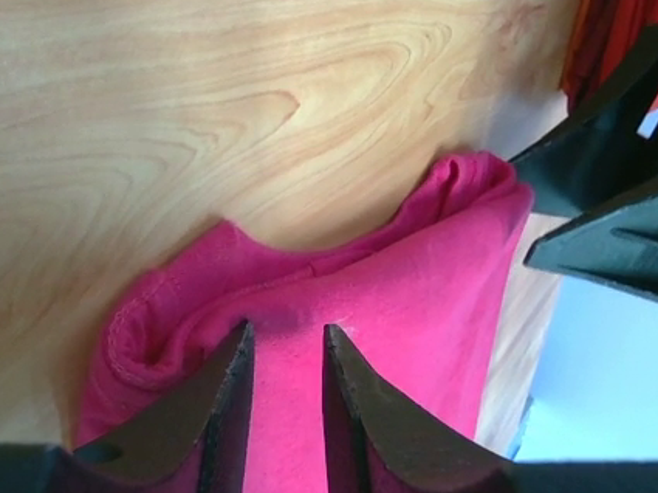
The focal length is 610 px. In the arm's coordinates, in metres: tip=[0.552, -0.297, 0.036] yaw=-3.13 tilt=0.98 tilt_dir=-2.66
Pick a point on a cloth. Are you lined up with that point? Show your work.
Cloth: at (414, 289)
Where the gripper would land, going straight down: (271, 331)
Error right in the image ≈ 0.069 m
Error up in the image ≈ -0.018 m, ignoring height (the point only appears above the landing spot because of the viewpoint)
Image right, in the arm's axes = (cos(yaw), sin(yaw)) = (cos(-3.13), sin(-3.13)) = (-1.000, -0.012)
Image up, in the arm's axes = (-sin(yaw), cos(yaw)) = (0.012, -1.000)
Move = error right × image right + error up × image up = 0.069 × (-1.000, -0.012) + (-0.018) × (0.012, -1.000) = (-0.069, 0.017) m
Target = tip + move = (0.552, -0.297) + (-0.069, 0.017) = (0.483, -0.280) m
Distance to move = √((-0.069)² + 0.017²) = 0.071 m
Lined up (within 0.02 m)? 0.071 ≥ 0.02, so no
